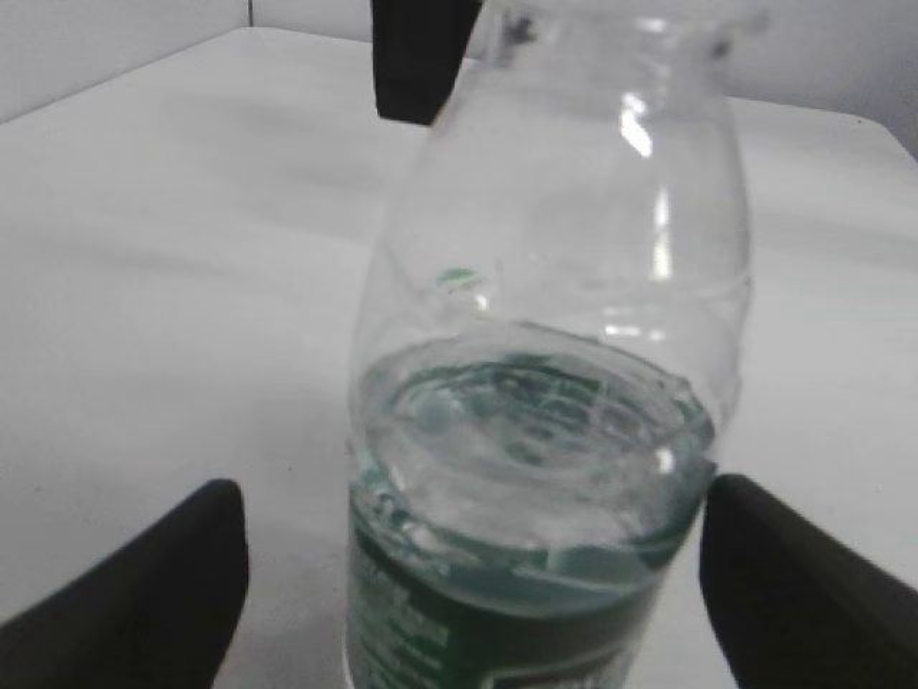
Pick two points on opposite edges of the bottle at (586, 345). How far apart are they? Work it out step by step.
Actual span ≈ 15.5 cm
Opposite edges: (354, 342), (740, 347)
Span in the image = √((740 − 354)² + (347 − 342)²) = 386 px
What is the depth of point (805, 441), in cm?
24.5
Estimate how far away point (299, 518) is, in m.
0.200
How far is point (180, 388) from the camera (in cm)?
24.1
